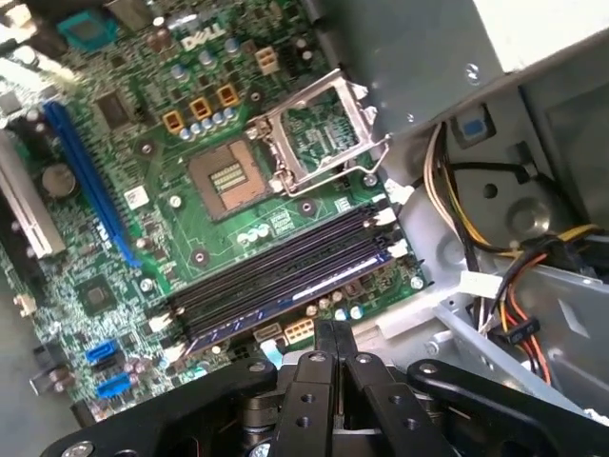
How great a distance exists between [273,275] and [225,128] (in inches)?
3.77

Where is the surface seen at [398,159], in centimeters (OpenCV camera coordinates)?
(6.0, -4.8, 24.4)

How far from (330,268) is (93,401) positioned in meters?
0.179

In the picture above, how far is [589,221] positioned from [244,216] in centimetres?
21.5

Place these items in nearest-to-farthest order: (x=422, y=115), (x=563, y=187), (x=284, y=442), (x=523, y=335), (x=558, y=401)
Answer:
(x=284, y=442) → (x=558, y=401) → (x=422, y=115) → (x=523, y=335) → (x=563, y=187)

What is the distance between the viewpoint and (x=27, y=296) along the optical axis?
0.238 meters

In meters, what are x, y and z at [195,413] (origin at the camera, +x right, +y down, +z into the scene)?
(-0.026, 0.043, 0.090)

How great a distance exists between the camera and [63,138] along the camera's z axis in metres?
0.222

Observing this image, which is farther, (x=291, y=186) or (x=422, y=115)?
(x=291, y=186)

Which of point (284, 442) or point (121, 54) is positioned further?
point (121, 54)

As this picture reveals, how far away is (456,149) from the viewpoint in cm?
24.3

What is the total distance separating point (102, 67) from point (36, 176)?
0.258 feet

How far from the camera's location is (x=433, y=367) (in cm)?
11.4

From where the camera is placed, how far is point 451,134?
0.796ft

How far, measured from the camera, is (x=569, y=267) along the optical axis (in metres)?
0.181

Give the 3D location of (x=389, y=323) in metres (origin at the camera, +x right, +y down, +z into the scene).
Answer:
(0.056, 0.060, 0.250)

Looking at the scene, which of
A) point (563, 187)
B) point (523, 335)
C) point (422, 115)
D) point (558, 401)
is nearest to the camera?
point (558, 401)

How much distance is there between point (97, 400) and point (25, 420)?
3.9cm

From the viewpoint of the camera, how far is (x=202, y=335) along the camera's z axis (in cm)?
23.6

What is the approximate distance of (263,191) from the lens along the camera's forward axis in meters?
0.233

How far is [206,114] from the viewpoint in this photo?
8.81 inches

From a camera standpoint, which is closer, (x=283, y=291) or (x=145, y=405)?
(x=145, y=405)

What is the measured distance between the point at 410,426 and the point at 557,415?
0.034 meters
